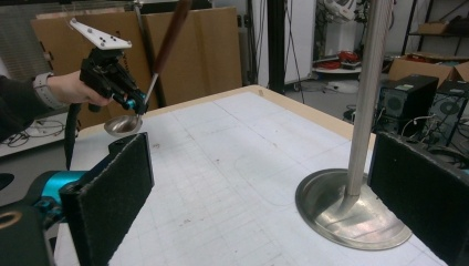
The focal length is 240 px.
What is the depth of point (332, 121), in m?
0.558
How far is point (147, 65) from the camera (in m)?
1.919
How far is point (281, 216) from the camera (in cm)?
32.0
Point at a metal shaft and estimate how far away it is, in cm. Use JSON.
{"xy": [373, 55], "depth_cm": 23.8}
